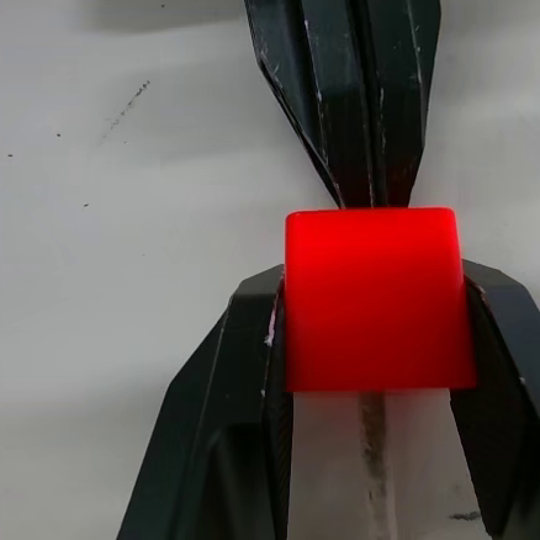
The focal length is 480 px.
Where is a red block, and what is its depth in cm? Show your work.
Location: (376, 321)
Edge pixels: (376, 208), (381, 390)
Span in pixels = √((381 − 376)² + (390 − 208)²) = 182 px
Physical span ≈ 2.9 cm
Depth = focal length × physical span / span in pixels = 480 × 2.9 / 182 = 7.6 cm
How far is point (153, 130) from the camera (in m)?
0.114
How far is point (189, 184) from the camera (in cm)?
10.9
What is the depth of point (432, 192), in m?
0.105
